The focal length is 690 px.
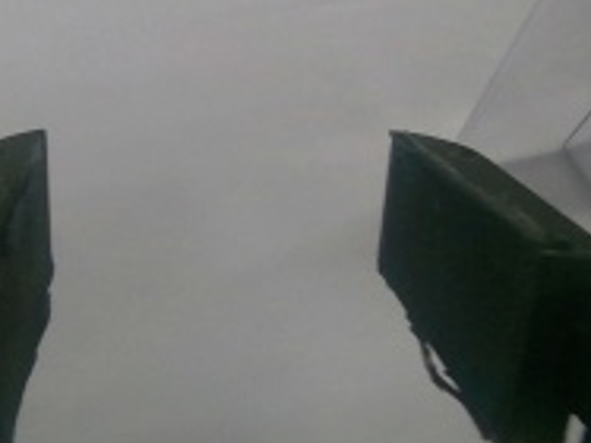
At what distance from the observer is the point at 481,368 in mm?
90

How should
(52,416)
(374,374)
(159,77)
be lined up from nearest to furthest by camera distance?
(52,416)
(374,374)
(159,77)

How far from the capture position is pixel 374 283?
0.585 feet

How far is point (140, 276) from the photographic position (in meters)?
0.167

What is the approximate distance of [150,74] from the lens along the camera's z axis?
0.202 metres

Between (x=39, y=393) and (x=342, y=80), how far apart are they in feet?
0.414

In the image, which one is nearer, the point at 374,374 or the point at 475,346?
the point at 475,346

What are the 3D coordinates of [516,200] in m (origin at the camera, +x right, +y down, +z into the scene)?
(0.025, -0.003, 0.089)

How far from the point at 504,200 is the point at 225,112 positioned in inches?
4.84

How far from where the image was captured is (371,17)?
231mm

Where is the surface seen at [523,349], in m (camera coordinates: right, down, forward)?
(0.024, 0.014, 0.083)

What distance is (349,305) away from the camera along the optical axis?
17.4 cm

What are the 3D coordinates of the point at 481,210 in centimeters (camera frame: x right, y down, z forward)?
(2.2, -0.2, 9.0)

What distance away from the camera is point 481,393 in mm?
90

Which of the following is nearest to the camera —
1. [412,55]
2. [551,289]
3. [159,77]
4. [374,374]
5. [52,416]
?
[551,289]

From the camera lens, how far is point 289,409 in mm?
158

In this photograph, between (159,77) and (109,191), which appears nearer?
(109,191)

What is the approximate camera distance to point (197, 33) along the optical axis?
214 millimetres

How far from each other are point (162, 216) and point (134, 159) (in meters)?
0.020

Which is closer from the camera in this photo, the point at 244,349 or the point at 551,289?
the point at 551,289

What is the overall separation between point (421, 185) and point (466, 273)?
0.016 metres

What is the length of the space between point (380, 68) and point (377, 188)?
1.81 inches
